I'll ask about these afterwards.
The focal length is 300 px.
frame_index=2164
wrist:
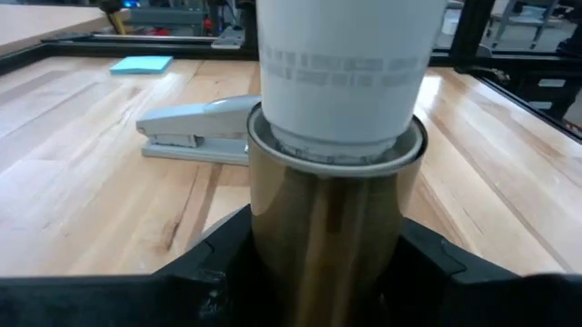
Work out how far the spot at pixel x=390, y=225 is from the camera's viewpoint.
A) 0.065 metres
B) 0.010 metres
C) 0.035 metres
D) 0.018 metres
A) 0.065 metres
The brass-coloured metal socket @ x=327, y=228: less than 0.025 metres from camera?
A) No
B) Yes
A) No
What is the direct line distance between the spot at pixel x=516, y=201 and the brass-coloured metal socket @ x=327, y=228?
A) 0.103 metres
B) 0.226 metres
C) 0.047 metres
B) 0.226 metres
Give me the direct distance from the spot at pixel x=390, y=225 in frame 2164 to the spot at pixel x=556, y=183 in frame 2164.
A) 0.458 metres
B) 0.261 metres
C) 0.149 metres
B) 0.261 metres
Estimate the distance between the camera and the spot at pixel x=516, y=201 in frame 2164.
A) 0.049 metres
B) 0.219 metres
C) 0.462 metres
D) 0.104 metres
B) 0.219 metres
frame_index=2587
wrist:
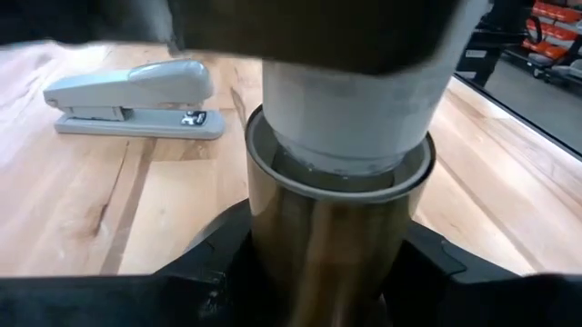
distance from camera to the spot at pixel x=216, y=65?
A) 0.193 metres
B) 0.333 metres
B) 0.333 metres
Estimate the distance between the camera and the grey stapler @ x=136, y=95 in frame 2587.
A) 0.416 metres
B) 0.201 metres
B) 0.201 metres
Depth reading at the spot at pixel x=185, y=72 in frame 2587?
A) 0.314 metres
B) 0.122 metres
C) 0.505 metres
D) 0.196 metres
D) 0.196 metres
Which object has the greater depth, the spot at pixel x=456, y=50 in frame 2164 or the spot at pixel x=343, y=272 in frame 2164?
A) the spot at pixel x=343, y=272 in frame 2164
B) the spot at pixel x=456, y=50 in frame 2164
B) the spot at pixel x=456, y=50 in frame 2164
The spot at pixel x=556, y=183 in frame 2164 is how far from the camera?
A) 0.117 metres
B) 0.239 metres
B) 0.239 metres
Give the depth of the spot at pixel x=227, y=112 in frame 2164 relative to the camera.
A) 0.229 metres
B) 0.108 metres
A) 0.229 metres
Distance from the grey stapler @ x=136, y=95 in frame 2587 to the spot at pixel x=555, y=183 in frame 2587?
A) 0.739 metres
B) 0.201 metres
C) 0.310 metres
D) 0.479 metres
C) 0.310 metres
